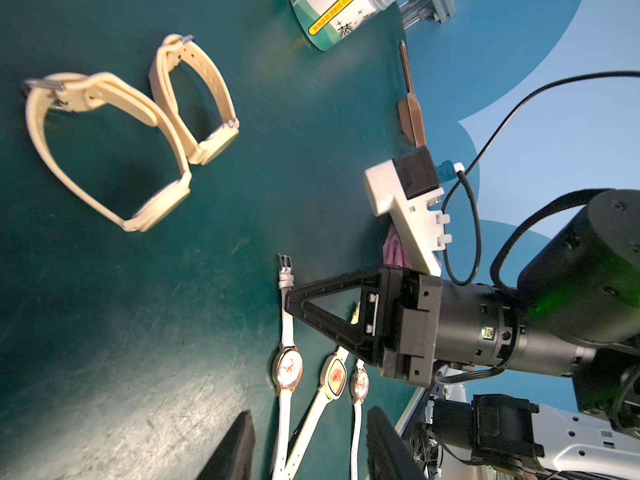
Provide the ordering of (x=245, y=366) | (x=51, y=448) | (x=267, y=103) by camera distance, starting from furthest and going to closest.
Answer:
1. (x=267, y=103)
2. (x=245, y=366)
3. (x=51, y=448)

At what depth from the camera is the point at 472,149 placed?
0.620 m

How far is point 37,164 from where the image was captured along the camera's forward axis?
0.377 ft

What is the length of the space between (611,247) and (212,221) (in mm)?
211

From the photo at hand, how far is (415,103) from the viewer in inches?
21.63

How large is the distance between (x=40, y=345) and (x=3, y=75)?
0.348ft

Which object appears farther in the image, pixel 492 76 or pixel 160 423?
pixel 492 76

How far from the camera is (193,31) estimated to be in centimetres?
19.1

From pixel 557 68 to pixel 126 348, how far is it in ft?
2.468

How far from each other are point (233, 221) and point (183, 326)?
74 mm

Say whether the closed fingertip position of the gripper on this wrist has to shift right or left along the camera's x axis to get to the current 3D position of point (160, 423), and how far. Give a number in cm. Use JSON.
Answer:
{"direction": "left", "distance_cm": 8.2}

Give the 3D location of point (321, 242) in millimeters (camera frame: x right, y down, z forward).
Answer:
(1, 4, 273)

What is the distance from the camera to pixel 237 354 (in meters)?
0.177

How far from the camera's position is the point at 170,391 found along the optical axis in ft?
0.460

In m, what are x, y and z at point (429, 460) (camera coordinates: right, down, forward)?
(0.174, 0.327, 0.408)

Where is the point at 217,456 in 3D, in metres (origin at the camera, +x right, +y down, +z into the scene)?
(-0.026, 0.051, 0.063)

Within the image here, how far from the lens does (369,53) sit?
448 millimetres

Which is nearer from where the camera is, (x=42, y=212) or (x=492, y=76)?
(x=42, y=212)

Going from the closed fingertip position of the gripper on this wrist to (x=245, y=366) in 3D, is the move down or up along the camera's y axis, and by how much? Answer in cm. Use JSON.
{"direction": "down", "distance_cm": 2.5}

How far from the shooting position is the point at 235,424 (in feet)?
0.248

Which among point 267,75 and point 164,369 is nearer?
point 164,369

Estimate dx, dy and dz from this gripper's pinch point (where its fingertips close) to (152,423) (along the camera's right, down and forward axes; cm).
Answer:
(-8.4, 3.2, 3.9)

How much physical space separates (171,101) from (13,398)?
143mm

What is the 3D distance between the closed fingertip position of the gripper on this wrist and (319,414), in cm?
16.0

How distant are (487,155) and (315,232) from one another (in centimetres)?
52.3

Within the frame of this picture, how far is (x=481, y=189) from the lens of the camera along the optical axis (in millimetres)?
617

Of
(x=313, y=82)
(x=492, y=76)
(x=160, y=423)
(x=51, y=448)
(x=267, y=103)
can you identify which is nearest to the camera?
(x=51, y=448)
